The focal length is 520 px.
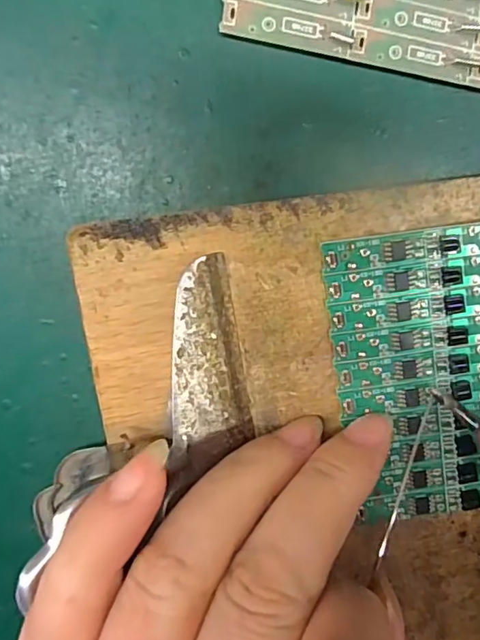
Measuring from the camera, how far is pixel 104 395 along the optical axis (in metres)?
0.138

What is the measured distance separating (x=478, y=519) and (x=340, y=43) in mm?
138

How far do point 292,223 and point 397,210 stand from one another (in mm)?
28

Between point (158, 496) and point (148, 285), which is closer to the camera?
point (158, 496)

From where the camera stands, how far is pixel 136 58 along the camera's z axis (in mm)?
128

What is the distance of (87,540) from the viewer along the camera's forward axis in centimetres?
10.5

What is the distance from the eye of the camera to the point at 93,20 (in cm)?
12.6

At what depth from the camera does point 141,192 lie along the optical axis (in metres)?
0.134

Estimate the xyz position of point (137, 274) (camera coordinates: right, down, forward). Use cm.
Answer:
(-2.4, -1.2, 13.2)

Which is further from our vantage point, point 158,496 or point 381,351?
point 381,351

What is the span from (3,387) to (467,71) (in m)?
0.143

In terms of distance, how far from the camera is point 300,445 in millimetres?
128

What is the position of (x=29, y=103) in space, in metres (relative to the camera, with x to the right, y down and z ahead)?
(-0.048, -0.052, 0.130)

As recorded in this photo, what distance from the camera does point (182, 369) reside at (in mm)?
127

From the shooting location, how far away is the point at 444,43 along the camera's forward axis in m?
0.124

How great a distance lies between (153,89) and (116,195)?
0.090ft

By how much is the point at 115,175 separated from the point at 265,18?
5.2 cm

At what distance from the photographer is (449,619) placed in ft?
0.508

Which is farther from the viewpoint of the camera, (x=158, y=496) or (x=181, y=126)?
(x=181, y=126)

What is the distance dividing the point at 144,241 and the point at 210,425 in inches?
1.88

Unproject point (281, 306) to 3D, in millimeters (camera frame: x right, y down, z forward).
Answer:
(12, -4, 135)
